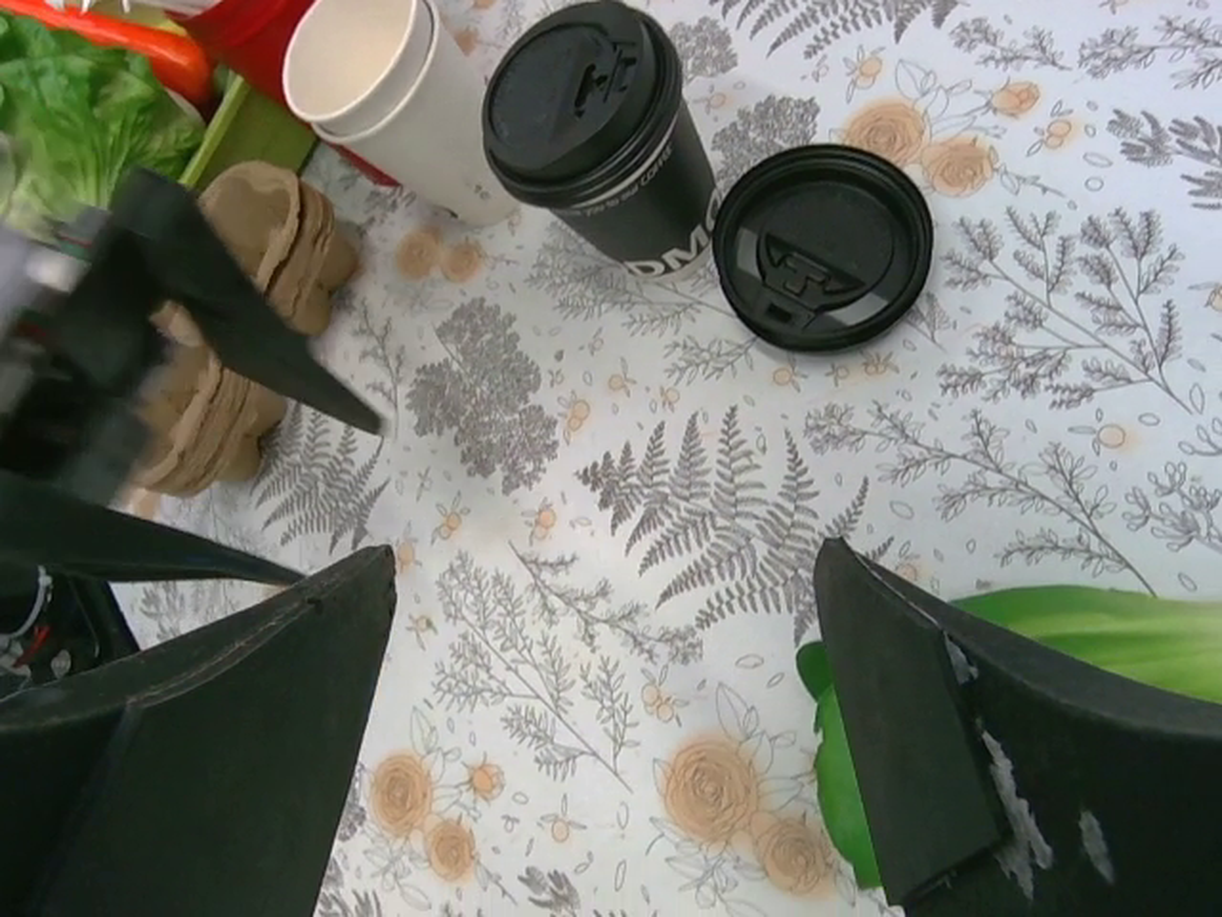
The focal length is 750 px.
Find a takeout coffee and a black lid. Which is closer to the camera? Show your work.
Takeout coffee: at (592, 138), depth ≈ 28.7 cm
Black lid: at (825, 230), depth ≈ 33.6 cm
Depths: 28.7 < 33.6
Closer: takeout coffee
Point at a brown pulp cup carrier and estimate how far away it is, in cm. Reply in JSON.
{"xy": [205, 415], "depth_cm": 43.9}
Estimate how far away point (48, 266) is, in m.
0.210
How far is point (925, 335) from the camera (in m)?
0.329
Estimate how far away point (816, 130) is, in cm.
37.9
